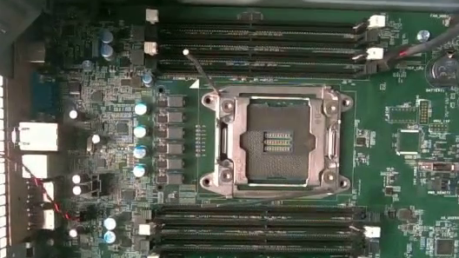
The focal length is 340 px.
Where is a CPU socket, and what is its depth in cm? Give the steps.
Pixel: (277, 133)
Endpoints: (216, 142), (338, 142)
Span in pixels = 338 - 216 = 122 px
Physical span ~ 8.3 cm
Depth = focal length * physical span / span in pixels = 340 * 8.3 / 122 = 23.1 cm
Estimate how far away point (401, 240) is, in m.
0.241
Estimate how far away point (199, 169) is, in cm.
23.7
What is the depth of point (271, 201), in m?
0.237
